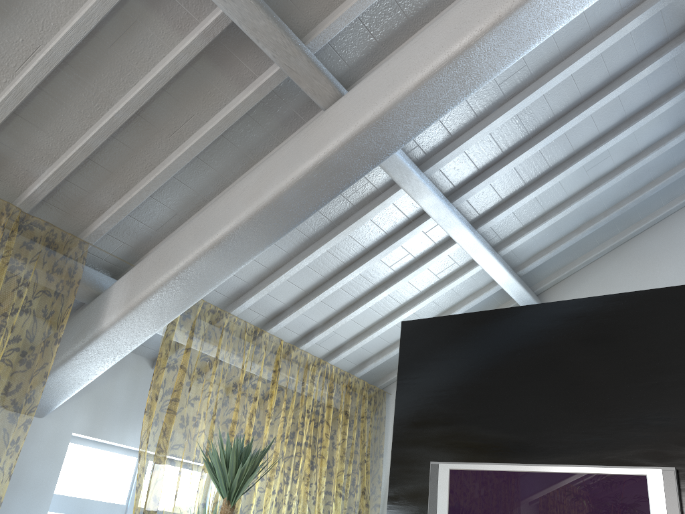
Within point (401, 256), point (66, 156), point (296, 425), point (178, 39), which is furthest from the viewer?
point (296, 425)

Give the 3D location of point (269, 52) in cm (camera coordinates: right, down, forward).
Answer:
(-36, -99, 289)

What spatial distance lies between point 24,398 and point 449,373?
6.88 metres

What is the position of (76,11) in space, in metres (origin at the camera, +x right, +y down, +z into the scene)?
(-1.24, -1.15, 2.77)

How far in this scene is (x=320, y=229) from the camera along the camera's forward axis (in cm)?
426

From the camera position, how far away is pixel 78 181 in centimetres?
345

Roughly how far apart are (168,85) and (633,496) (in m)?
3.17

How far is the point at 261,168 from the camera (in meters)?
3.29

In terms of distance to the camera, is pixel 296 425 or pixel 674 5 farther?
pixel 296 425

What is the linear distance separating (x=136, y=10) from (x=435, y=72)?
1.46 m

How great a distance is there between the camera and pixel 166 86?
316 cm

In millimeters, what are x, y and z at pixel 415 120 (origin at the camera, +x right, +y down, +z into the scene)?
(373, -696, 3017)

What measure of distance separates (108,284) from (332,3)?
227cm

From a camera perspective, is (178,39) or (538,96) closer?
(178,39)

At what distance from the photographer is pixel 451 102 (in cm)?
299

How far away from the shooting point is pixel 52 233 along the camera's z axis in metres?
8.87

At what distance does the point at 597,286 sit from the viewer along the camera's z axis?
528 centimetres

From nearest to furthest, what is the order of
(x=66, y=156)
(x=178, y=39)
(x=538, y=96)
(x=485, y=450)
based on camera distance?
(x=178, y=39) < (x=66, y=156) < (x=485, y=450) < (x=538, y=96)

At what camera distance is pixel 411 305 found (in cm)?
520

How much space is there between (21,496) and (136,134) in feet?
8.25

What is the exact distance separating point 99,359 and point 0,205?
5.93m

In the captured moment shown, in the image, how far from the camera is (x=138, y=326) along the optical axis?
3.63m
